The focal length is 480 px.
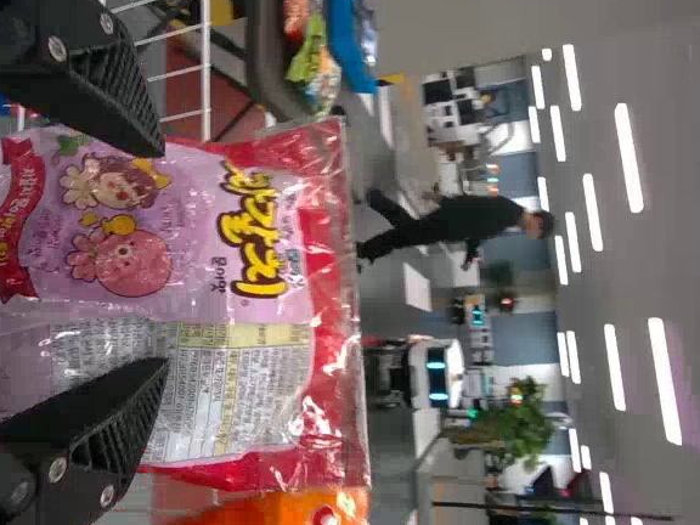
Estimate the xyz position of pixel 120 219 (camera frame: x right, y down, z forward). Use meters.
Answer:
(-0.085, -0.016, 0.176)

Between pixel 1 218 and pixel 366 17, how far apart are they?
5.265 feet

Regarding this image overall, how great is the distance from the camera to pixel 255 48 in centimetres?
97.7

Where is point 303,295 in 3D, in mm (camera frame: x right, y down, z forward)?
(-20, 14, 203)

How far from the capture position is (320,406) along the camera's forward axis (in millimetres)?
199

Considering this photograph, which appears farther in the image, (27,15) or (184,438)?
(184,438)

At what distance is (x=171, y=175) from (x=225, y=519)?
143mm

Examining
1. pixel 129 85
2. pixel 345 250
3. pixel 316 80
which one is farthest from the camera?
pixel 316 80

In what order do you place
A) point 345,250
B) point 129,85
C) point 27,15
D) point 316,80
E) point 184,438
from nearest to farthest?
1. point 27,15
2. point 129,85
3. point 184,438
4. point 345,250
5. point 316,80

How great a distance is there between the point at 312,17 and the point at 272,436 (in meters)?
1.115

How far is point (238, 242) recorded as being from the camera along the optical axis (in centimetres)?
19.2

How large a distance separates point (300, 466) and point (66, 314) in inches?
4.18

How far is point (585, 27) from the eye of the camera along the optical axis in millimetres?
1958

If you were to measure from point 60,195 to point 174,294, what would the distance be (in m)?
0.055

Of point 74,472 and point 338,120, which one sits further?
point 338,120

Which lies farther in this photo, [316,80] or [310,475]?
[316,80]

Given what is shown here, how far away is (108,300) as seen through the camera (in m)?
0.167

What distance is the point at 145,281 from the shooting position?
6.79 inches

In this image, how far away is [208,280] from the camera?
18.1cm

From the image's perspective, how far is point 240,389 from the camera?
0.181 m

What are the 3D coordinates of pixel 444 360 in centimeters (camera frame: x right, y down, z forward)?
(76.6, 79.9, 392.1)

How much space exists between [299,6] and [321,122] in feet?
3.232

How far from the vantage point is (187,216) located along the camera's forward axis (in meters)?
0.186
